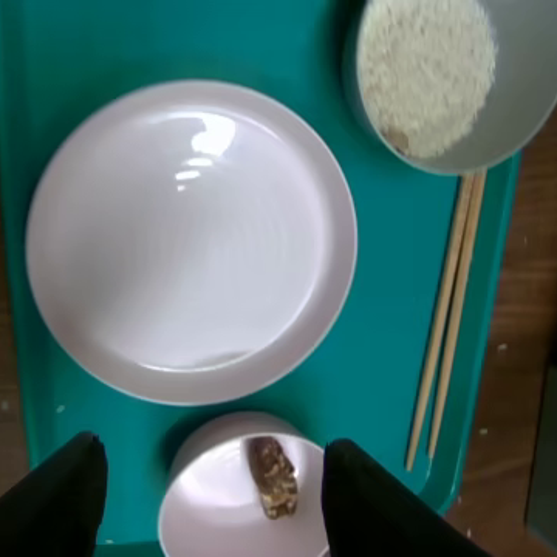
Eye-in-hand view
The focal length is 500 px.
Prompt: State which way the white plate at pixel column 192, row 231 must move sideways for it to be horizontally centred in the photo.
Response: Right

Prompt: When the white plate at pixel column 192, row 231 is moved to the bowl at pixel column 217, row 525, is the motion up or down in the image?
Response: Down

